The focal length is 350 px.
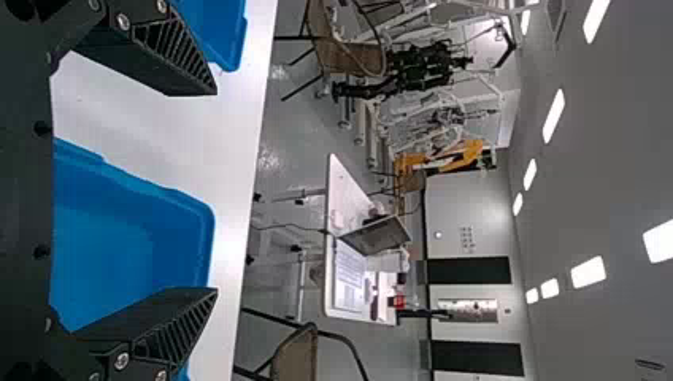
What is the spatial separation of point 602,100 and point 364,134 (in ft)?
8.621

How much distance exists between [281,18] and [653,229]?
3.497 meters

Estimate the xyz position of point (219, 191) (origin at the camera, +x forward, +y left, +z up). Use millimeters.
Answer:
(580, 205, -4)

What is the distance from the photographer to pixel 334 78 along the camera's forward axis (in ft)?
12.388

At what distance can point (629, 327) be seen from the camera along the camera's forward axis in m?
3.403

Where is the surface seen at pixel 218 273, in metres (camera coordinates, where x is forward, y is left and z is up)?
(0.560, 0.200, -0.138)

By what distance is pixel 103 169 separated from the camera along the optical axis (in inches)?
12.38

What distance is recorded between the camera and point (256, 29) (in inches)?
29.18

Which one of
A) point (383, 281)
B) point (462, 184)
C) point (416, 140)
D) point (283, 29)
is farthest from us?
point (462, 184)

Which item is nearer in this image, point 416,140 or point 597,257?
point 597,257

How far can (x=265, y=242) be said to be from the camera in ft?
4.506

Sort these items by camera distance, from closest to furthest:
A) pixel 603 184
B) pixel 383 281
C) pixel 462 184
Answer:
pixel 383 281, pixel 603 184, pixel 462 184

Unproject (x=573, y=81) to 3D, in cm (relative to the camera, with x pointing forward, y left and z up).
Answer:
(426.4, -290.6, 134.4)

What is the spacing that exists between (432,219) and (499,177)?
1606 millimetres

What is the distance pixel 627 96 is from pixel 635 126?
1.036ft

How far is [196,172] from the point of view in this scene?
52.8 cm

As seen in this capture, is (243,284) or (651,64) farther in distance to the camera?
(651,64)

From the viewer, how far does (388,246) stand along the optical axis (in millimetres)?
1499

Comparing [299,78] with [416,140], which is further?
[416,140]

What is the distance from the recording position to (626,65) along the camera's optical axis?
3.182 meters

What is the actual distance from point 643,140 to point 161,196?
3917 mm

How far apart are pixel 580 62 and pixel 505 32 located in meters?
1.882

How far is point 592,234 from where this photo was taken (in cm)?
403.6
